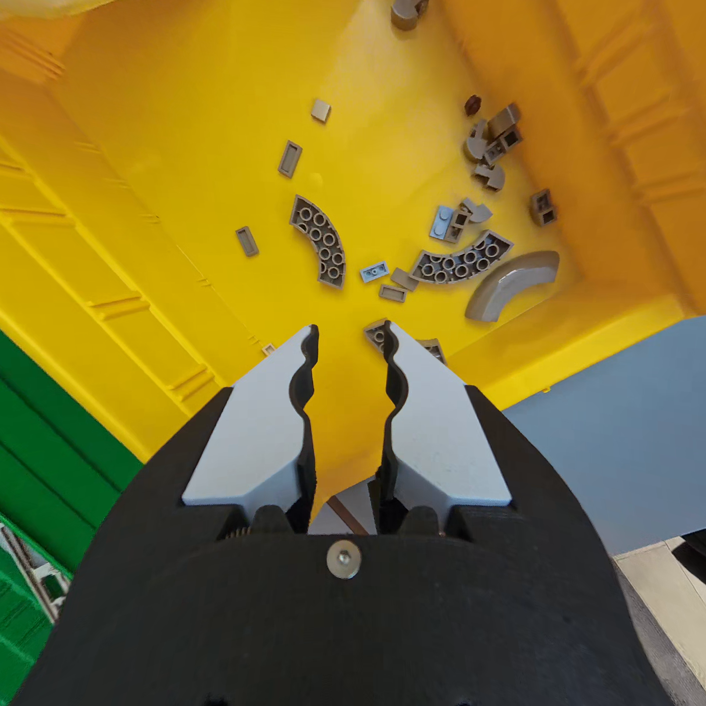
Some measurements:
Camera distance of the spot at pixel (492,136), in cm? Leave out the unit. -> 14.6
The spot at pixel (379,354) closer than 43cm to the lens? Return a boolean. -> true
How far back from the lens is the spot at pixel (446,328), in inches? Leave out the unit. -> 7.2
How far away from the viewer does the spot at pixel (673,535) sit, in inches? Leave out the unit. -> 8.4
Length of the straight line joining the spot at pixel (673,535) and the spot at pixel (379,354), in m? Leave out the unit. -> 0.253
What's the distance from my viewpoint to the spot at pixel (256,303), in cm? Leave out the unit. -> 19.2
